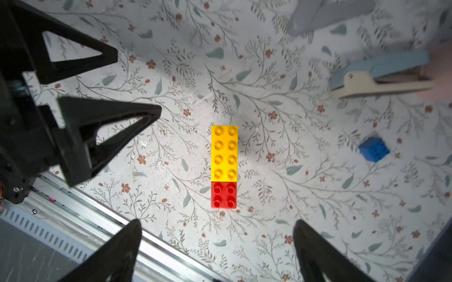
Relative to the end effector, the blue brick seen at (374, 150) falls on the right.
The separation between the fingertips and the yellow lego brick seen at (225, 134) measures 107 mm.
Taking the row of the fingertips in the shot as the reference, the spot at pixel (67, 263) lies below it.
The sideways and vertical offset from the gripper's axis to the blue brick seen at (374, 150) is 279 mm to the right and 58 mm down.
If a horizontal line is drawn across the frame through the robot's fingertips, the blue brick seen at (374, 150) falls above it.
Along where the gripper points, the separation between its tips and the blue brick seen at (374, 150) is 186 mm.
